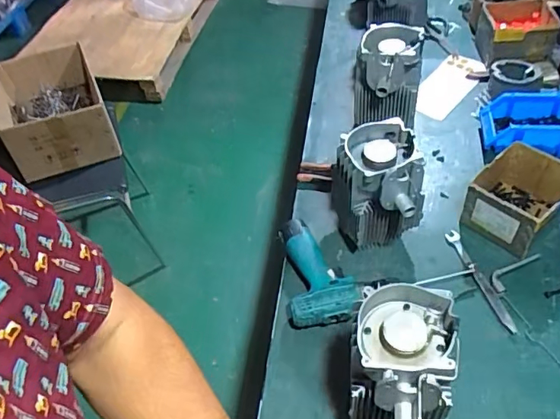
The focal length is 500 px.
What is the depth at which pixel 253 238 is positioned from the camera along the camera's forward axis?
1893 mm

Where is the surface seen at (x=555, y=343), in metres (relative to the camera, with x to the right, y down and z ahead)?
(0.422, 0.205, 0.765)

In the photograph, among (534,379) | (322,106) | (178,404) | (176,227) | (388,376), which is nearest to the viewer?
(178,404)

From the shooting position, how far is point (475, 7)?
1408 millimetres

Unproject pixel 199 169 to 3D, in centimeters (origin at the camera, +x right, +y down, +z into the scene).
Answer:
(-33.5, -16.8, 207.5)

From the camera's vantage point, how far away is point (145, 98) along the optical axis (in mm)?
2326

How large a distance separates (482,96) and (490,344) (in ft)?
2.040

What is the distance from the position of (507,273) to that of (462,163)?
0.911 ft

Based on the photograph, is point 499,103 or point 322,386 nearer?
point 322,386

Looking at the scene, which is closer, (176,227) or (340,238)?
(340,238)

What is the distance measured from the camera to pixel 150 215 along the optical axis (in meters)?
1.946

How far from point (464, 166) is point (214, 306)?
924 millimetres

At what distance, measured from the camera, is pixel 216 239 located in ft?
6.220

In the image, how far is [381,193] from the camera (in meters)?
0.767

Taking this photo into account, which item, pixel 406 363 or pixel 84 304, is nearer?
pixel 84 304

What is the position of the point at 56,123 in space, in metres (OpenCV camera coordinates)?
(-0.633, -0.244, 1.404)

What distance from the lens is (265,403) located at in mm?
753

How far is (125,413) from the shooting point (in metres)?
0.386

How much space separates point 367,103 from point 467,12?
654 millimetres

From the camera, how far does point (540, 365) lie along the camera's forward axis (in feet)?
2.454

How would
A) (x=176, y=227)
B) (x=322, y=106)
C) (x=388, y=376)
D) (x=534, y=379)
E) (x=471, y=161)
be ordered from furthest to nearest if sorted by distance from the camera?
(x=176, y=227) → (x=322, y=106) → (x=471, y=161) → (x=534, y=379) → (x=388, y=376)

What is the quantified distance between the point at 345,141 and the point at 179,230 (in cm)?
123.6

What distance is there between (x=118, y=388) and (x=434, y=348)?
0.374 metres
